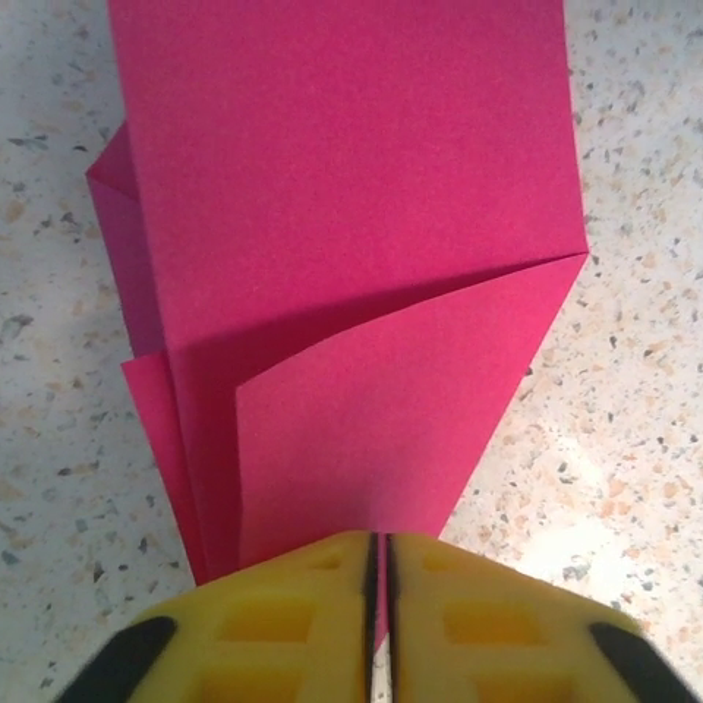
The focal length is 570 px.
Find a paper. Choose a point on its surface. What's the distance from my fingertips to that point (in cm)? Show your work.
Where the fingertips would meet: pixel (382, 560), depth ≈ 9.3 cm
Paper: pixel (350, 259), depth ≈ 9.9 cm
Forward = object depth − fingertip depth = 9.9 − 9.3 = 0.6 cm
Right of the fingertips ≈ -0.5 cm
Down from the fingertips ≈ -5.0 cm
Straight-line distance = √(forward² + right² + down²) = √(0.6² + (-0.5)² + (-5.0)²) = 5.1 cm
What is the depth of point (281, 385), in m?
0.088
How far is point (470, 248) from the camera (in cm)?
11.3
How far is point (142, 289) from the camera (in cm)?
10.5
